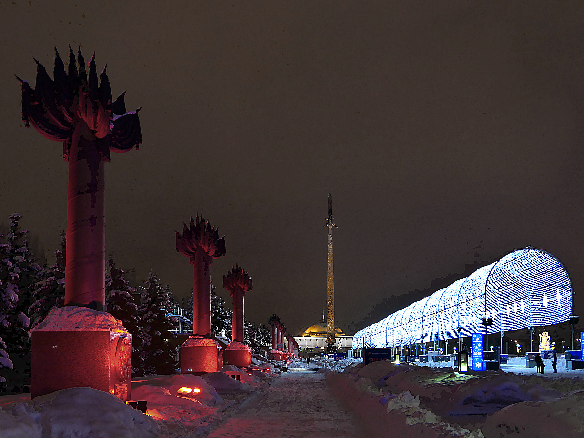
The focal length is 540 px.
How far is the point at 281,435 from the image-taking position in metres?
11.9

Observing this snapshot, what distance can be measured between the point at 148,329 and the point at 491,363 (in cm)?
2934

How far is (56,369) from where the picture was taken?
13762 millimetres

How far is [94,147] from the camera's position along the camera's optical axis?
15823mm

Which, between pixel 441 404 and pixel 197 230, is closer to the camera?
pixel 441 404

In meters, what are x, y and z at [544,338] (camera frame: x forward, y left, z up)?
(44.89, -20.95, -9.93)

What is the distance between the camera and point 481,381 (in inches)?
533

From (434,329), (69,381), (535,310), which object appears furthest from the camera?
(434,329)

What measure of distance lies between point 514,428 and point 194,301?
90.0ft

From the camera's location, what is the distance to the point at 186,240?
3417cm

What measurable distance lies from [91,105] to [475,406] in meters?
13.0

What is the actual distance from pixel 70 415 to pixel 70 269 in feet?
17.4

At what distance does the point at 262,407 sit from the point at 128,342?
18.1ft

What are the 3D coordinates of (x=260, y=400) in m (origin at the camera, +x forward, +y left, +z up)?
(21.22, 1.22, -7.10)

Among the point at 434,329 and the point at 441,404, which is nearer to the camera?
the point at 441,404

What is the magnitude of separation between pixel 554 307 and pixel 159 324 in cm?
3410

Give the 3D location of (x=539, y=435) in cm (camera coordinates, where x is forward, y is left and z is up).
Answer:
(843, -386, -337)

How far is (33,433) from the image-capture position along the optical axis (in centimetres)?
914

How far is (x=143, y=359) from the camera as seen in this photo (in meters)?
46.1

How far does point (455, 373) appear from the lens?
59.3 feet

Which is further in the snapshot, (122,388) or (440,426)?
(122,388)

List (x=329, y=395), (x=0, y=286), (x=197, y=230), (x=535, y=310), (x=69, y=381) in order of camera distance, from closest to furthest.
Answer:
(x=69, y=381), (x=329, y=395), (x=0, y=286), (x=197, y=230), (x=535, y=310)

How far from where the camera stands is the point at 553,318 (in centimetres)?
4489
